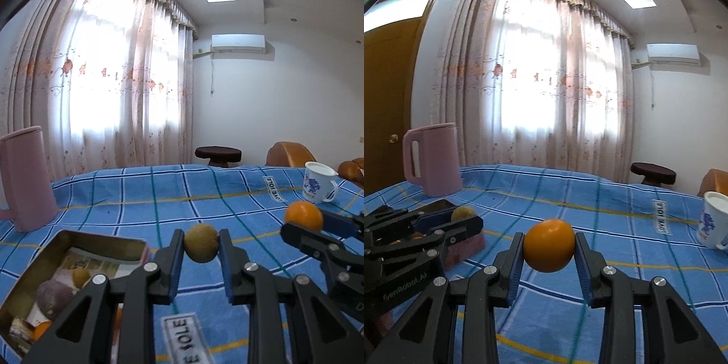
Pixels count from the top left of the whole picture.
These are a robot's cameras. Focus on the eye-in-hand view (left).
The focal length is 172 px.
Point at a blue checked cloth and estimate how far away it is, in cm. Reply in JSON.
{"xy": [139, 196], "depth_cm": 38.0}
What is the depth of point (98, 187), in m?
0.367
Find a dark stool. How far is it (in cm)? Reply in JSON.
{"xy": [218, 154], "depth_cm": 203.8}
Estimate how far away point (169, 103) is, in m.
1.870
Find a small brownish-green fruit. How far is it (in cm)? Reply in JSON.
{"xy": [201, 242], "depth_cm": 10.5}
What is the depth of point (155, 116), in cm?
164.1
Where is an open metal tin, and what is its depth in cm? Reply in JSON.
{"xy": [99, 241], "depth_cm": 19.5}
